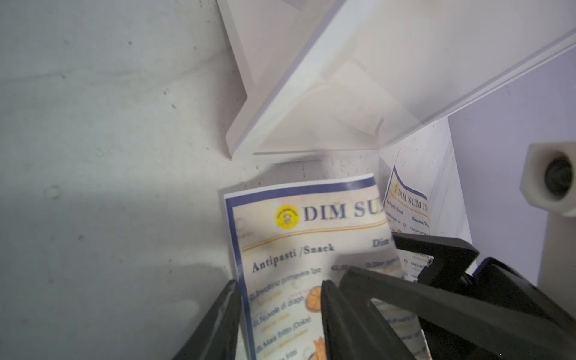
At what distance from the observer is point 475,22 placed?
7.0cm

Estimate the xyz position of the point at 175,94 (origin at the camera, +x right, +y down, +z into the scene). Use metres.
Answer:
(-0.049, -0.035, 0.092)

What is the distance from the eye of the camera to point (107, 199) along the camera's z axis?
0.240 ft

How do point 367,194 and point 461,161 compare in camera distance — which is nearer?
point 367,194

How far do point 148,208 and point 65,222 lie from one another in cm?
2.3

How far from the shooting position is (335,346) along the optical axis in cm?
7.4

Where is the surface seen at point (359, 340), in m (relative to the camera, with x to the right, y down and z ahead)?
(0.023, 0.047, 0.061)

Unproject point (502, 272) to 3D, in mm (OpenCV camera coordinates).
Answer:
(130, 53, 120)

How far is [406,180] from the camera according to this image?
0.257 metres

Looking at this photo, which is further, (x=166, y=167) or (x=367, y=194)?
(x=367, y=194)

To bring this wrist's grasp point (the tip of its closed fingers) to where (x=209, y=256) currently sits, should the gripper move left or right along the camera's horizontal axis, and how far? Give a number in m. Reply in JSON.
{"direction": "left", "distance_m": 0.034}

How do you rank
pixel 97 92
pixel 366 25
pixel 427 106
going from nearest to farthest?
pixel 366 25 < pixel 97 92 < pixel 427 106

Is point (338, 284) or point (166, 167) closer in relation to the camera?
point (166, 167)

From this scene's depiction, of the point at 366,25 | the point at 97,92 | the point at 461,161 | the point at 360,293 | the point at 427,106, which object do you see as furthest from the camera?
the point at 461,161

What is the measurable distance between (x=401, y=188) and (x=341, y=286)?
177 millimetres

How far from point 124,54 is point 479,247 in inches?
28.24

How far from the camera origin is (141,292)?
76 millimetres

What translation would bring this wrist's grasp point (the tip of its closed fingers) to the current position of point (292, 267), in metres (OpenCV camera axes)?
(0.005, -0.004, 0.016)

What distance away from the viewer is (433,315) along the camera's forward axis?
8.8 cm

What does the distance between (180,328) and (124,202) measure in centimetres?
5.2

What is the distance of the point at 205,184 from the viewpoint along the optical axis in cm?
9.6

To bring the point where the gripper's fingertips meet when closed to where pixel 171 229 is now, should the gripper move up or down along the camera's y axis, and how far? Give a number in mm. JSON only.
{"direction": "up", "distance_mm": 30}

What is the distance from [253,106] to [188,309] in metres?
0.082

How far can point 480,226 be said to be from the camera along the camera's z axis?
49.2 centimetres

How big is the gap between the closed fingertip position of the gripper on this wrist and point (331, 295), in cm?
2.4

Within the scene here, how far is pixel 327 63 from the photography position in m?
0.060

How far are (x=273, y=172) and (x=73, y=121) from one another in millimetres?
86
